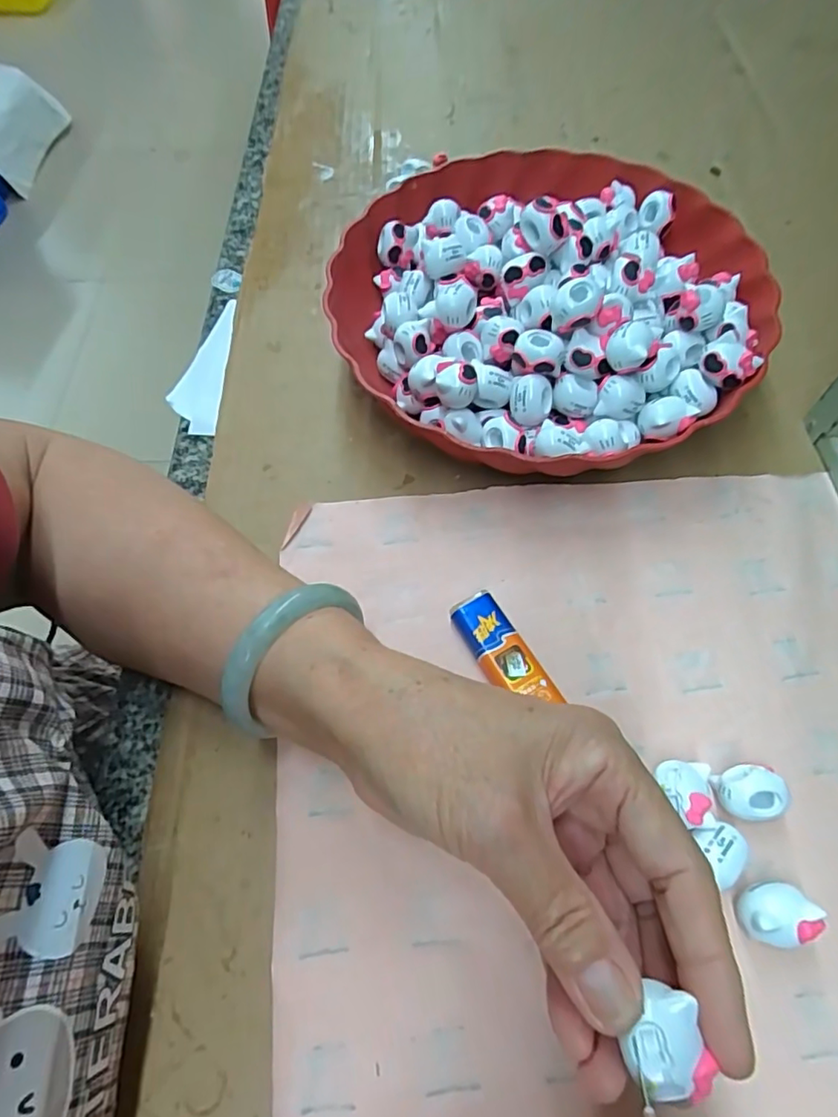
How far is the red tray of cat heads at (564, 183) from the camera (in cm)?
33.2
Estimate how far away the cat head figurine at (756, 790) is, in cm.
23.1
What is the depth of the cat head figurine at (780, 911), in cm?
21.3
